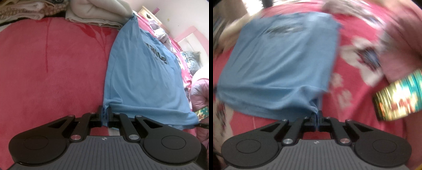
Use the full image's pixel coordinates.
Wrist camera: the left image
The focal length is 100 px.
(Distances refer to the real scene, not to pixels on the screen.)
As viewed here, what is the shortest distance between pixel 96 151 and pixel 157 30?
0.830 m

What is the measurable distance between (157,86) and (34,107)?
28.7 centimetres

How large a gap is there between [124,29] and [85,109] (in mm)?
262

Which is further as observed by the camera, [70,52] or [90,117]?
[70,52]

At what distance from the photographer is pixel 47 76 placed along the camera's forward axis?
14.0 cm

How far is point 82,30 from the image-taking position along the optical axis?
8.84 inches

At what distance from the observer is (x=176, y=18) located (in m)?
1.068

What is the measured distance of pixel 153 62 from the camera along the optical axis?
293 millimetres

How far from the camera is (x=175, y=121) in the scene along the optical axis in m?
0.221

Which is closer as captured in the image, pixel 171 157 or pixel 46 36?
pixel 171 157

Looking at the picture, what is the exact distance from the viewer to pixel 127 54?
232 mm

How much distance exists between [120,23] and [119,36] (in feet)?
0.336

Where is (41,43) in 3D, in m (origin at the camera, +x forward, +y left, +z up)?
(0.154, 0.130, 0.086)

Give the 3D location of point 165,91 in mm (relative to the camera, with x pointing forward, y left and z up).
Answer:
(267, -190, -16)

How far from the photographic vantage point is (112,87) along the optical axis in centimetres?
18.0

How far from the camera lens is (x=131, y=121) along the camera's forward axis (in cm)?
9.0

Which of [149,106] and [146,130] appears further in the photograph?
[149,106]
